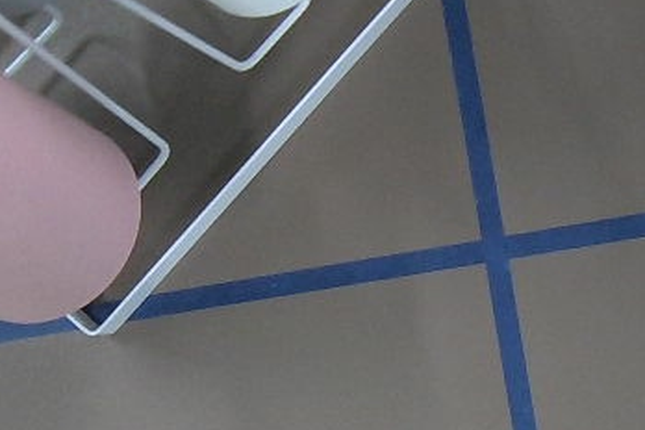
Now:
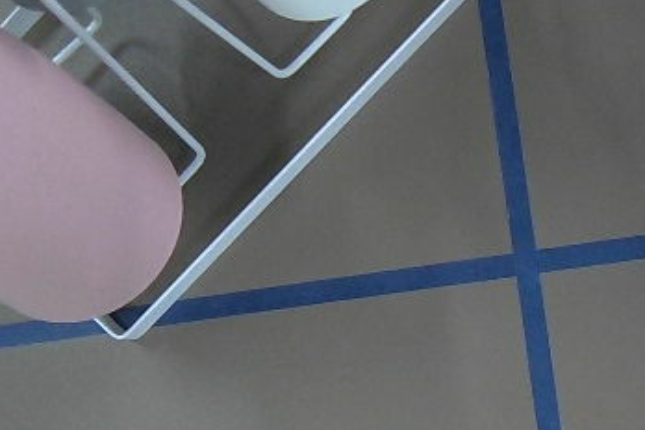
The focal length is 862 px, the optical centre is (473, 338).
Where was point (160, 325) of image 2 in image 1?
[133, 320]
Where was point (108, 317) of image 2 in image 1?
[81, 313]
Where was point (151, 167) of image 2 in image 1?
[104, 169]
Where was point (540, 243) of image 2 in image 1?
[509, 229]
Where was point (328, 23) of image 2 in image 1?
[285, 15]
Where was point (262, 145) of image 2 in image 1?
[227, 138]
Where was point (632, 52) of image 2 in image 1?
[598, 31]
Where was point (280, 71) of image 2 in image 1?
[240, 64]
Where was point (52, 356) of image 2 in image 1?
[30, 354]
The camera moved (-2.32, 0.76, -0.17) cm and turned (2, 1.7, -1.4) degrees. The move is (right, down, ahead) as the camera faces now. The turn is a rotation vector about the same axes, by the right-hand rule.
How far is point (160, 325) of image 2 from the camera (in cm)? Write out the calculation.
Same point in image 1: (133, 320)
Lens distortion: small
Corrected for the turn = (133, 320) rotated by (-2, -1.7, 1.4) degrees = (103, 341)
Shift in x = 103 - 160 = -57 px
Pixels from centre = 103 - 473 = -370 px
Depth = (focal length × move right - pixels from centre × move ahead) / shift = (862 × (-2.32) - (-370) × (-0.17)) / (-57) = (-1999.84 - 62.9) / (-57) = -2062.74 / (-57) = 36.2 cm
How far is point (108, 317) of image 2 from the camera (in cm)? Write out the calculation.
Same point in image 1: (81, 313)
Lens distortion: small
Corrected for the turn = (81, 313) rotated by (-2, -1.7, 1.4) degrees = (50, 333)
Shift in x = 50 - 108 = -58 px
Pixels from centre = 50 - 473 = -423 px
Depth = (focal length × move right - pixels from centre × move ahead) / shift = (862 × (-2.32) - (-423) × (-0.17)) / (-58) = (-1999.84 - 71.91) / (-58) = -2071.75 / (-58) = 35.7 cm
